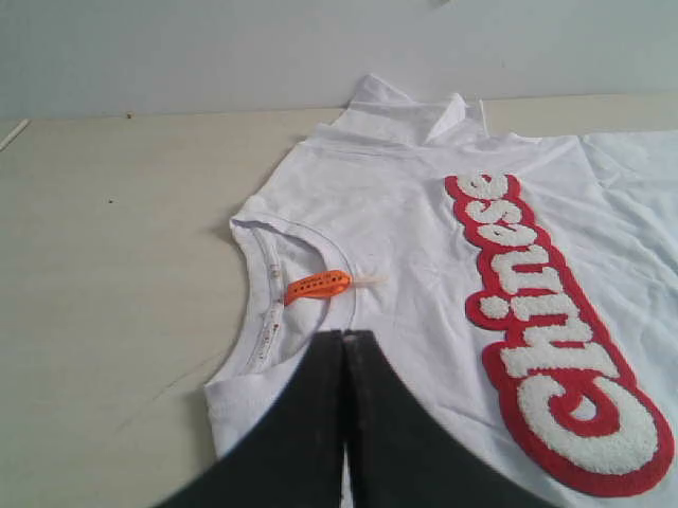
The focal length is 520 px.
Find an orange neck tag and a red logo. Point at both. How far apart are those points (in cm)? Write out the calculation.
Orange neck tag: at (321, 286), depth ≈ 37.2 cm
Red logo: at (575, 410), depth ≈ 29.4 cm
Difference across the image ≈ 15.6 cm
Depth difference = 37.2 − 29.4 = 7.8 cm
Distance = √(difference across the image² + depth difference²) = √(15.6² + 7.8²) = 17.4 cm
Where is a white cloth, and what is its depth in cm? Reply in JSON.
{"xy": [358, 201], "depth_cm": 48.4}
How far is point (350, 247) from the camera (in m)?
0.428
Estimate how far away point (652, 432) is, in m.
0.284
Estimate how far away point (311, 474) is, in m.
0.065
